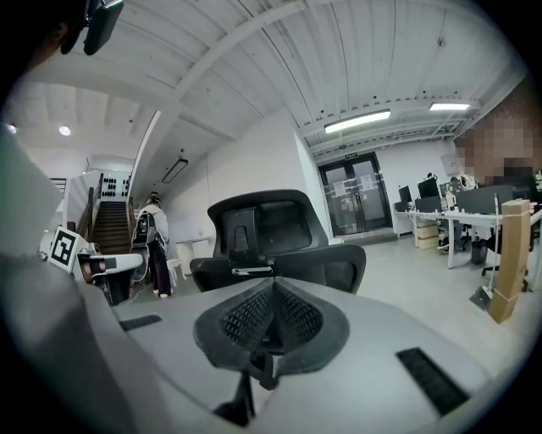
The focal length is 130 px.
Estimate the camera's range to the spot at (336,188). 382.4 cm
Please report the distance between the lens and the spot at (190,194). 293.9 cm
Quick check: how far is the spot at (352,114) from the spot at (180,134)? 318.7 cm
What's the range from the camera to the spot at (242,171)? 208.7 cm
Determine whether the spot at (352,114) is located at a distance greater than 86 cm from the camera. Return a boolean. true
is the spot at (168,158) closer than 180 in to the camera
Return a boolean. true
